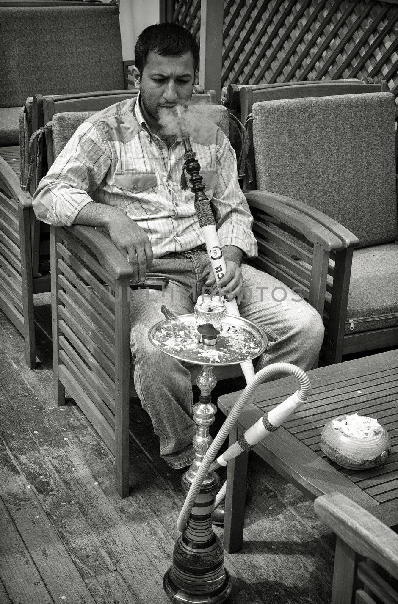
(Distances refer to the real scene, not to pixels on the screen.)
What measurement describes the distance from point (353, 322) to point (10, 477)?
121 centimetres

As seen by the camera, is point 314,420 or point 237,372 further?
point 237,372

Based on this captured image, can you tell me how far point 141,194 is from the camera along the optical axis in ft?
7.38

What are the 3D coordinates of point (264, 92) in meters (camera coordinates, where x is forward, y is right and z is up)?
(2.76, 0.26, 0.83)

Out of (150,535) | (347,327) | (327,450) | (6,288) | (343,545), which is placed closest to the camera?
(343,545)

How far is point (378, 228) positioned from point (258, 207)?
571 millimetres

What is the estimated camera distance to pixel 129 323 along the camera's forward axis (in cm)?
198

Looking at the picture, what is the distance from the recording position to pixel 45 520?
2013 millimetres

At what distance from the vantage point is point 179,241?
2287 mm

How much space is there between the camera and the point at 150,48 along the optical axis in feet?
6.85

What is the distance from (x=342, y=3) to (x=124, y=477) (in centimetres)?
308

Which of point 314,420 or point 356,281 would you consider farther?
point 356,281

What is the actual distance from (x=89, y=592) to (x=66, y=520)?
0.97 ft

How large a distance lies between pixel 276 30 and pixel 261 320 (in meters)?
2.66

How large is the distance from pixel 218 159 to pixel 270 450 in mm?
1134

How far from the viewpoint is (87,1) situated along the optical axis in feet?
13.5

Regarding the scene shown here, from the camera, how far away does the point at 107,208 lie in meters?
2.09

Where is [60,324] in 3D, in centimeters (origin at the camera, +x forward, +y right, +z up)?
(245, -48, -8)

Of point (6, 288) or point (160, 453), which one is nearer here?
point (160, 453)

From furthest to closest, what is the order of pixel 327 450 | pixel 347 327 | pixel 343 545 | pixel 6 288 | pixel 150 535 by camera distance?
pixel 6 288
pixel 347 327
pixel 150 535
pixel 327 450
pixel 343 545

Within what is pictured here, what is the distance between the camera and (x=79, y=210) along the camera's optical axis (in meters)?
2.11

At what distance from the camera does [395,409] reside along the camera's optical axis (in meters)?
1.80

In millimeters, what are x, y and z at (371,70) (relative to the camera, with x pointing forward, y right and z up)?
(3792, 936, 1259)
